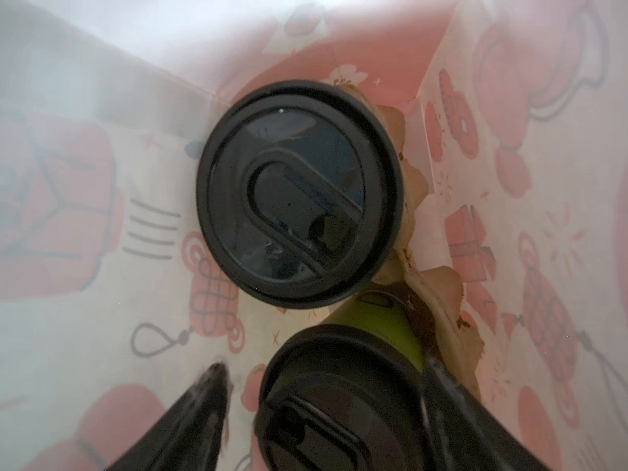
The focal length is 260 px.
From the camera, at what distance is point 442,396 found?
3.25 inches

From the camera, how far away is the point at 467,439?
7.0 cm

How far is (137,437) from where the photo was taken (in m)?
0.118

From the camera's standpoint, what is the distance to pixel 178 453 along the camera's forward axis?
70mm

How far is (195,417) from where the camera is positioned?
0.077 m

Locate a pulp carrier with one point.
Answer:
[443, 293]

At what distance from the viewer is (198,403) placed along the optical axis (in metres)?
0.079

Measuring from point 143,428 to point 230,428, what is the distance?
0.039 metres

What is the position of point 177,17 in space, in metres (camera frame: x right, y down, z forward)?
(-0.043, -0.064, 0.081)

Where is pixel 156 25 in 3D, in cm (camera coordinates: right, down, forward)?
(-4.9, -6.1, 8.1)

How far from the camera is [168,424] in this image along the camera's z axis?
7.0 cm

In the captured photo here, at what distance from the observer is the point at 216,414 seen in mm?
89
